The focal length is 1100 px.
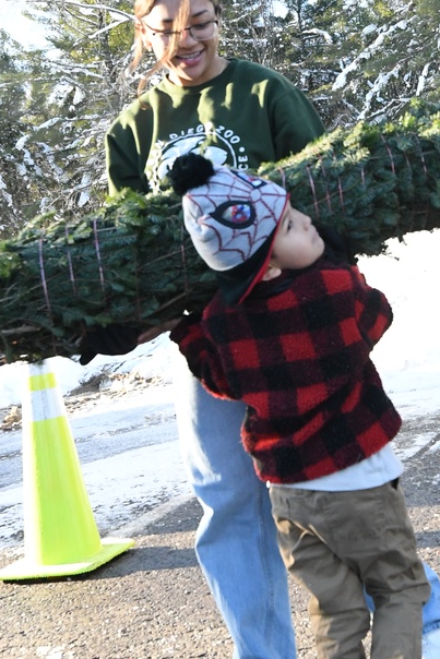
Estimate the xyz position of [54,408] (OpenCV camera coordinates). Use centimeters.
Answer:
(-76, 35, 527)

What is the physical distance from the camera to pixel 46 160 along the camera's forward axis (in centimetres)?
2725

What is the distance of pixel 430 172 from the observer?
10.00ft

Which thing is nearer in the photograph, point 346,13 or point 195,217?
point 195,217

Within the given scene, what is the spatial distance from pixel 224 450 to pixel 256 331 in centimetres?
46

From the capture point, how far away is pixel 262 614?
2916mm

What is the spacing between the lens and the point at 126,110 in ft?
10.7

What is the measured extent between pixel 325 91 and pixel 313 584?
2248 cm

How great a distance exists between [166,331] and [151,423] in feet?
18.8

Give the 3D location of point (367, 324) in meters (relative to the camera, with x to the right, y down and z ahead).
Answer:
(0.35, -0.01, 2.59)

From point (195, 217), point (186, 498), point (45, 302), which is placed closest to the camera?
point (195, 217)

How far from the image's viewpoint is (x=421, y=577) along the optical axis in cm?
266

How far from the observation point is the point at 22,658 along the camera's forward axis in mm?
3876

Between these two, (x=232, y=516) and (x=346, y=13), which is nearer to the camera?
(x=232, y=516)

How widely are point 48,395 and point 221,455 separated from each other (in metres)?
2.53

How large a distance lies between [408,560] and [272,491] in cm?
35

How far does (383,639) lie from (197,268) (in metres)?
0.98

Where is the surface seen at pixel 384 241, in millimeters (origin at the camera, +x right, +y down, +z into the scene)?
(456, -243, 3025)

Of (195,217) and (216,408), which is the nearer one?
(195,217)

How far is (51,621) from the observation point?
423 centimetres

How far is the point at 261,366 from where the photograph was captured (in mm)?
2556

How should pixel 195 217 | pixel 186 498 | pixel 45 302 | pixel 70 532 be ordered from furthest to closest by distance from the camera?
1. pixel 186 498
2. pixel 70 532
3. pixel 45 302
4. pixel 195 217

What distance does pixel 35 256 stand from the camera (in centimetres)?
288
